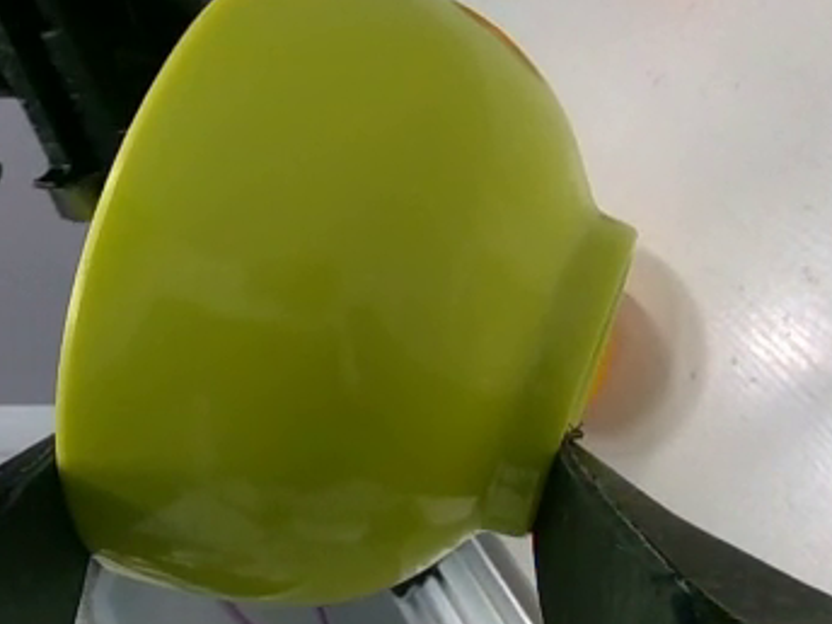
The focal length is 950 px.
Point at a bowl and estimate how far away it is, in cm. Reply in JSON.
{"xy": [356, 264], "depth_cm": 11.4}
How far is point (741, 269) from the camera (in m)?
0.467
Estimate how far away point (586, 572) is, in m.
0.107
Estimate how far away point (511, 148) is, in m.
0.125
